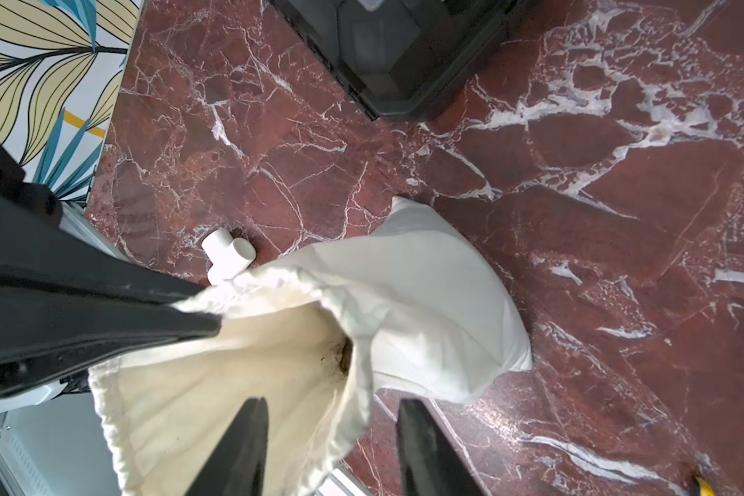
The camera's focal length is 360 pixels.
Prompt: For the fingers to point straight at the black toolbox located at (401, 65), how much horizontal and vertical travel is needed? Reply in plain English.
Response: Go 42 mm to the right and 64 mm up.

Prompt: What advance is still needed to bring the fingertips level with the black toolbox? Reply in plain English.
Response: Looks like 174 mm.

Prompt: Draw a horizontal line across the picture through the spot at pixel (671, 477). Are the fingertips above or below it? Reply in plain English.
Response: In the picture, the fingertips are above the spot at pixel (671, 477).

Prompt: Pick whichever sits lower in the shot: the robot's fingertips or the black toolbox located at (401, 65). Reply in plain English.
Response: The robot's fingertips are lower in the shot.

